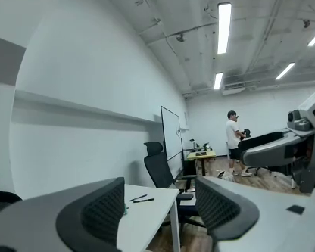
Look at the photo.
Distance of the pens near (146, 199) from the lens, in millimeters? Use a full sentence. The pens near (146, 199) has a depth from the camera of 729 mm.
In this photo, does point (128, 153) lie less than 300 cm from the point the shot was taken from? Yes.
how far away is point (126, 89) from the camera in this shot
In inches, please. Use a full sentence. The distance between the lens and point (126, 89) is 49.7 in.
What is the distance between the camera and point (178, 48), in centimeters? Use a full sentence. Point (178, 48) has a depth from the camera of 248.6 cm.
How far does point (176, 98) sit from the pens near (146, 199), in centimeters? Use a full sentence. The real-world distance between the pens near (146, 199) and point (176, 98) is approximately 352.0 cm.
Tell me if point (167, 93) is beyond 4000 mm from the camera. No.
